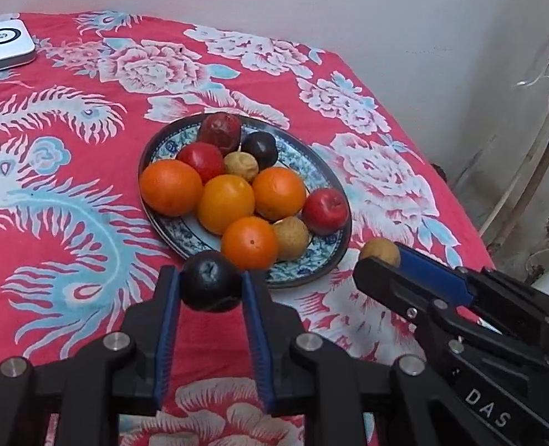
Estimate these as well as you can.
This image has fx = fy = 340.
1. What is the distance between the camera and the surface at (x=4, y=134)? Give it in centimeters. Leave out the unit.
17.7
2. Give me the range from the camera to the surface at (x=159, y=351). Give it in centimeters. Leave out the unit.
7.7
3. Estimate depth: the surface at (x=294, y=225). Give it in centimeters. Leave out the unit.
19.5
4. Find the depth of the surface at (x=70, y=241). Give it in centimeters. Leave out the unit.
16.0
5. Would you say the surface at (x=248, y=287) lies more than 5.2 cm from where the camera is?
Yes.
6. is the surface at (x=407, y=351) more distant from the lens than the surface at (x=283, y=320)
Yes.
